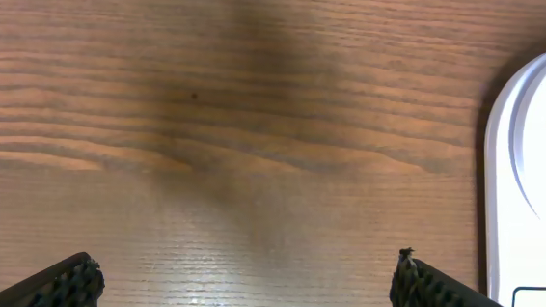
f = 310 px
1. The white digital scale at x=521, y=132 is the target. How far do I shift sideways and vertically to align? A rough figure will do.
0.17 meters right and 0.01 meters up should do it.
2. What is the distance between the camera and the white digital scale at x=521, y=132? A rough figure will do.
I'd say 0.19 meters.
